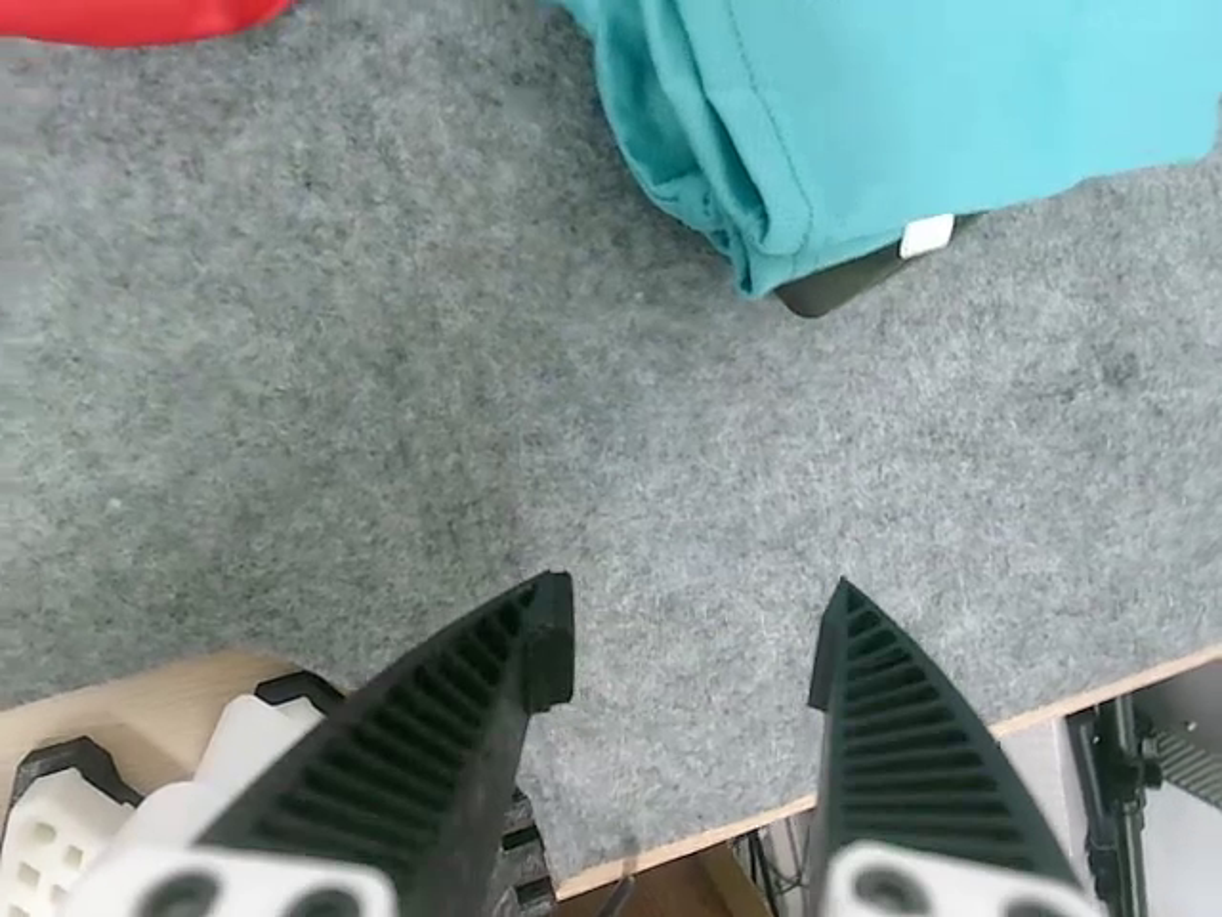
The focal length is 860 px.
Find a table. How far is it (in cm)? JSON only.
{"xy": [289, 383], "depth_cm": 21.0}
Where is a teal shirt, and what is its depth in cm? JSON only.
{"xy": [898, 98], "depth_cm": 19.2}
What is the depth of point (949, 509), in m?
0.26
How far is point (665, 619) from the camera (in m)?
0.24
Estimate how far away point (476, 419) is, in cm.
22.3
